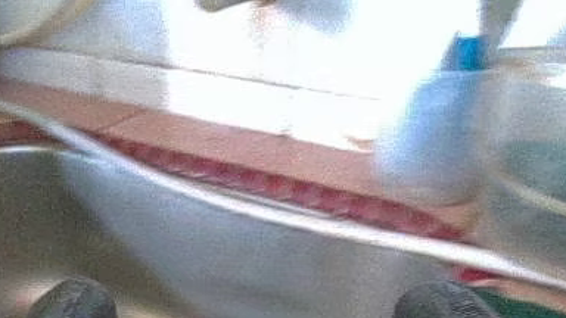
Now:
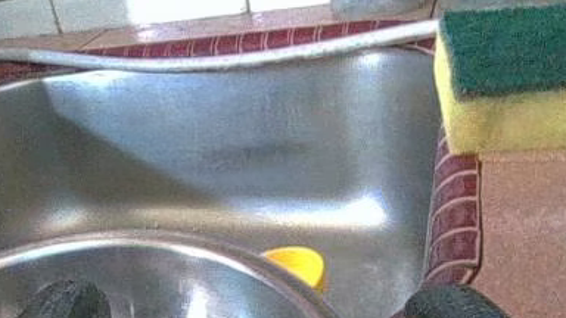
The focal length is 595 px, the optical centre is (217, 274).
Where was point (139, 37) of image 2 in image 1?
[167, 134]
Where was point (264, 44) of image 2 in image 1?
[287, 192]
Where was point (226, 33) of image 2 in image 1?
[253, 164]
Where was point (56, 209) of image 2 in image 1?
[40, 280]
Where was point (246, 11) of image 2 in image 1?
[286, 134]
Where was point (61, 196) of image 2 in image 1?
[48, 267]
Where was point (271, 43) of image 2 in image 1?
[294, 193]
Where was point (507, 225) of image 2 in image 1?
out of view
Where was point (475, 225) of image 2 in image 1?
out of view
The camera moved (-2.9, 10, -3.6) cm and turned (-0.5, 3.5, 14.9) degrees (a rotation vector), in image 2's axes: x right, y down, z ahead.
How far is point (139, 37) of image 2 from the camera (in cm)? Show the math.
In image 1: (167, 134)
Lens distortion: small
Corrected for the turn = (167, 134) rotated by (0.5, -3.5, -14.9) degrees = (95, 150)
Shift in y = 150 - 37 = 113 px
Pixels from centre = 150 - 274 = -124 px
Depth = (focal length * move down - pixels from centre * move ahead) / shift = (595 * 10 - (-124) * (-3.6)) / 113 = (5950 - 446.4) / 113 = 5503.6 / 113 = 48.7 cm
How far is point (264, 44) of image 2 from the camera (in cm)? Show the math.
In image 1: (287, 192)
Lens distortion: small
Corrected for the turn = (287, 192) rotated by (0.5, -3.5, -14.9) degrees = (227, 177)
Shift in y = 177 - 44 = 133 px
Pixels from centre = 177 - 274 = -97 px
Depth = (focal length * move down - pixels from centre * move ahead) / shift = (595 * 10 - (-97) * (-3.6)) / 133 = (5950 - 349.2) / 133 = 5600.8 / 133 = 42.1 cm
